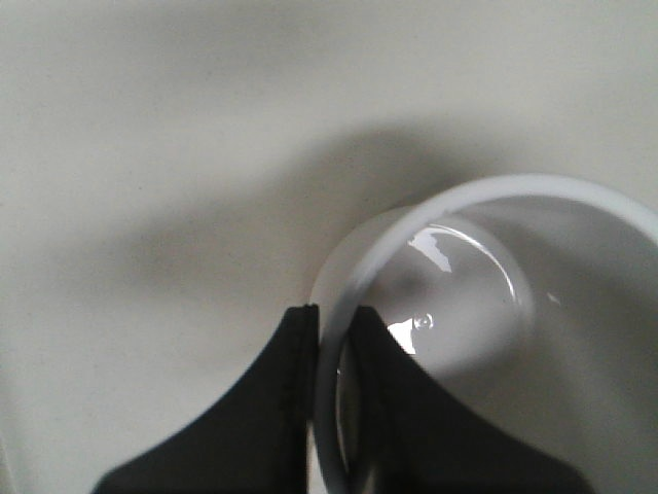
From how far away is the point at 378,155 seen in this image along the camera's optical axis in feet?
0.620

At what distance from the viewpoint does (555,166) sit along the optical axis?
0.660 feet

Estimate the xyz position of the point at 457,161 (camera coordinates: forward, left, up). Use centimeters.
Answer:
(19.4, -4.9, 2.4)

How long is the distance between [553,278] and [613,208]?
57 mm

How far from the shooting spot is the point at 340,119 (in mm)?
187

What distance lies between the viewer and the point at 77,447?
170mm

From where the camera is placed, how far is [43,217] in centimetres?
16.9

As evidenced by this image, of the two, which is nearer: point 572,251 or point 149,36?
point 572,251

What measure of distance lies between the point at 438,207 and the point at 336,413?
0.048 m

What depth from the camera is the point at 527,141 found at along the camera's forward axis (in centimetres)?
19.9

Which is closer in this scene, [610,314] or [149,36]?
[610,314]

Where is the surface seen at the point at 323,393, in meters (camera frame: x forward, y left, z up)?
(0.105, 0.001, -0.035)

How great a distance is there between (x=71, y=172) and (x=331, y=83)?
9.5cm

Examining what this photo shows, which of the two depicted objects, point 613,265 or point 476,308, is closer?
point 613,265

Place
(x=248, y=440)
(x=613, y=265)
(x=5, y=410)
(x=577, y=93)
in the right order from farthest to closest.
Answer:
(x=577, y=93) > (x=5, y=410) > (x=613, y=265) > (x=248, y=440)

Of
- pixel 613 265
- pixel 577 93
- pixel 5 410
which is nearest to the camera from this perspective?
pixel 613 265

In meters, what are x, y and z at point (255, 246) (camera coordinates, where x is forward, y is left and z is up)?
(0.181, 0.027, -0.008)

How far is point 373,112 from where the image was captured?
7.44 inches

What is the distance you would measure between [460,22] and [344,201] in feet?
0.271

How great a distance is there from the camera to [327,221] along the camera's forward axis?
0.608ft

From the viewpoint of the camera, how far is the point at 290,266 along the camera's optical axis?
0.183 metres

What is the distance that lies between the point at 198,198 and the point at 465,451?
0.443ft
